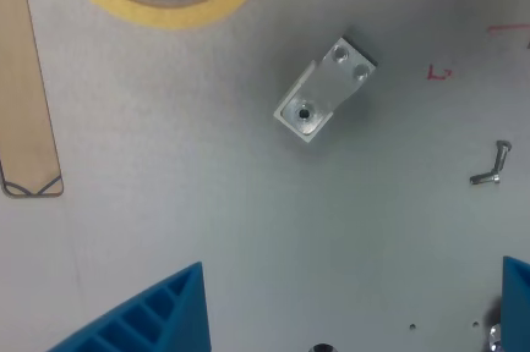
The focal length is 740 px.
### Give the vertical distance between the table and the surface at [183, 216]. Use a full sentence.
The surface at [183, 216] is 0.0 cm above the table.

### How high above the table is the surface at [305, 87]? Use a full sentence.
Measured up from the table, the surface at [305, 87] is at 2.4 cm.

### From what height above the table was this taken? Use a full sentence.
The lens's height over the table is 36.8 cm.

